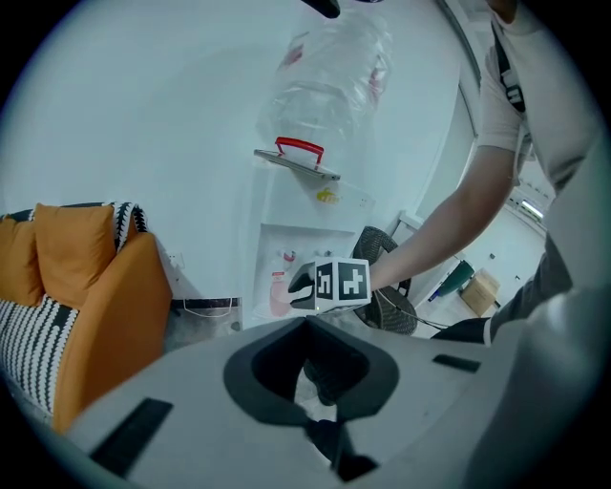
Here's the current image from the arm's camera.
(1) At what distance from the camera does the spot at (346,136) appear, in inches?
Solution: around 9.9in
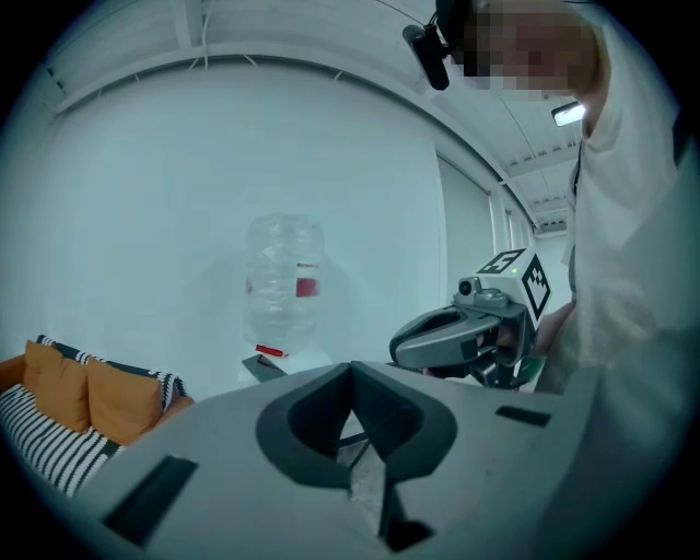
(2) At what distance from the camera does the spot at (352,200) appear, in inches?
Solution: around 33.4in
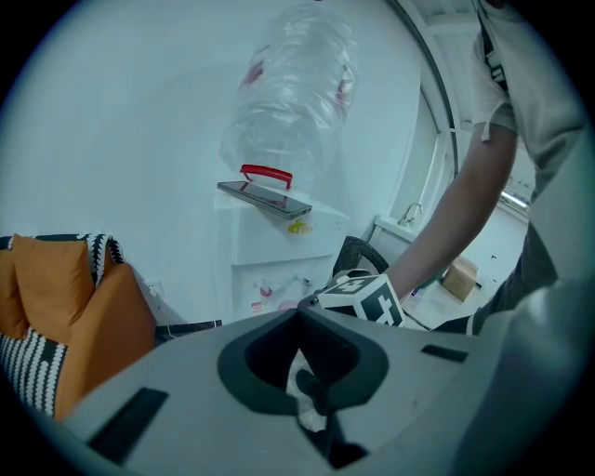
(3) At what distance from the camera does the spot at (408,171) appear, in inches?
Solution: around 46.4in
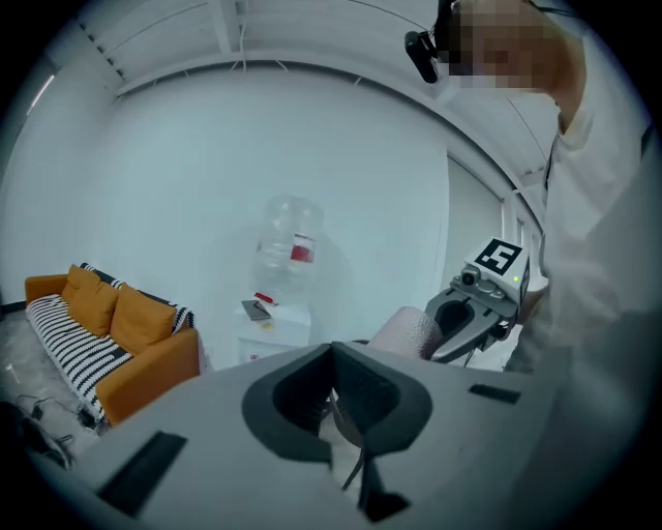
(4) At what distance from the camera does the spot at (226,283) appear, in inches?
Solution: around 31.4in
